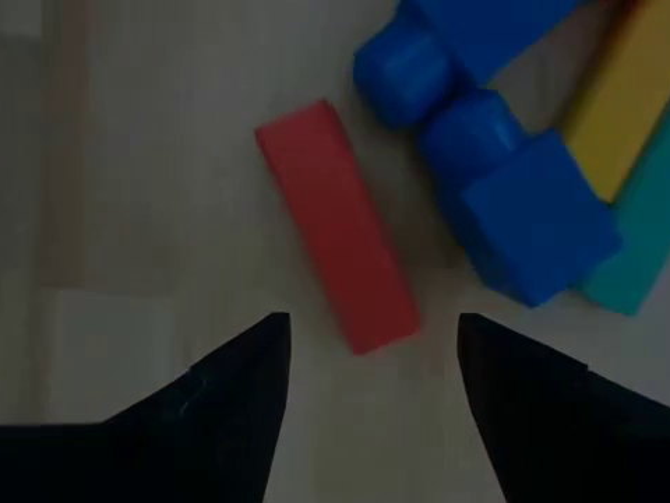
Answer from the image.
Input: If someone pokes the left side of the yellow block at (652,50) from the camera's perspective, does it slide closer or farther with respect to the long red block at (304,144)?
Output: Farther.
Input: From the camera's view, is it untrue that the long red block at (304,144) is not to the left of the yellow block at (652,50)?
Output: Yes.
